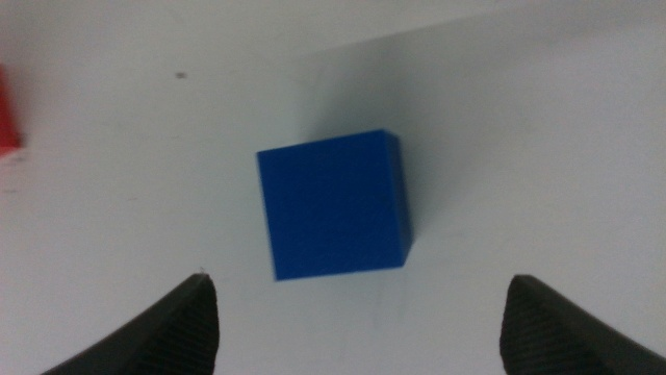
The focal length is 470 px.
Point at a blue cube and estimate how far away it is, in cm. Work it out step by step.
Location: (331, 178)
Opposite edges: (326, 139), (345, 272)
Size in pixels = sqrt((345 - 326)^2 + (272 - 139)^2) = 134 px
Physical size: about 5.1 cm
Depth = focal length * physical size / size in pixels = 470 * 5.1 / 134 = 17.9 cm
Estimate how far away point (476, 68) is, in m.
0.21
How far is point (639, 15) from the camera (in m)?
0.20
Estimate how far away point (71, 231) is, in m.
0.27
